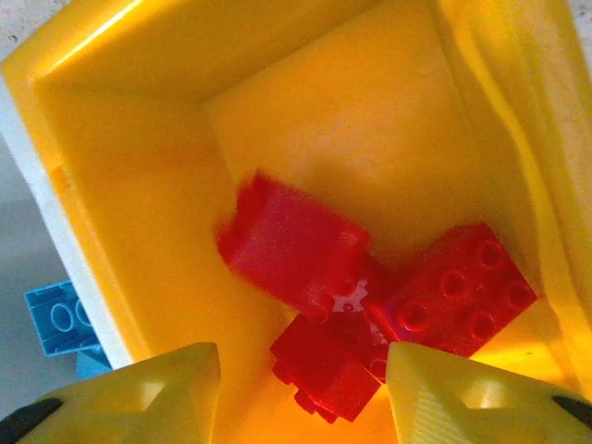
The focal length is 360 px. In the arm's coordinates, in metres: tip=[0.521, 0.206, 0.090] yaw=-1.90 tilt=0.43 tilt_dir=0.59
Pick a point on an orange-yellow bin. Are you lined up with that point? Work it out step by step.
Orange-yellow bin: pixel (139, 157)
Where the gripper would land: (335, 308)
Error right in the picture: about -0.062 m
Error up in the picture: about 0.051 m
Picture right, in the arm's axes = (cos(yaw), sin(yaw)) = (cos(-1.90), sin(-1.90)) = (-0.323, -0.946)
Picture up, in the arm's axes = (-sin(yaw), cos(yaw)) = (0.946, -0.323)
Move = error right * picture right + error up * picture up = -0.062 * (-0.323, -0.946) + 0.051 * (0.946, -0.323) = (0.068, 0.042) m
New position = tip + move = (0.521, 0.206) + (0.068, 0.042) = (0.589, 0.248) m
Distance to move = sqrt(0.068^2 + 0.042^2) = 0.080 m
Lined up (within 0.02 m)? 0.080 >= 0.02, so no
